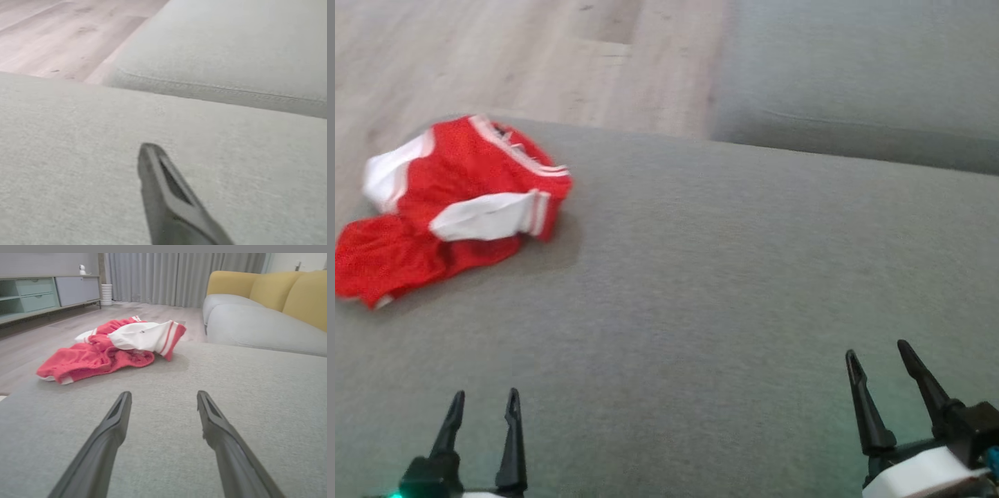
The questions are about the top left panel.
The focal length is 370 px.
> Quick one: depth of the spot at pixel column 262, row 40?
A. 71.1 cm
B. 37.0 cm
A
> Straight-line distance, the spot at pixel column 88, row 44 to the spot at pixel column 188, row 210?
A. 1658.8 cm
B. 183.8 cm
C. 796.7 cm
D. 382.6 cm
B
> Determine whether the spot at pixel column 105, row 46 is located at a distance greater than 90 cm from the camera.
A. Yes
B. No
A
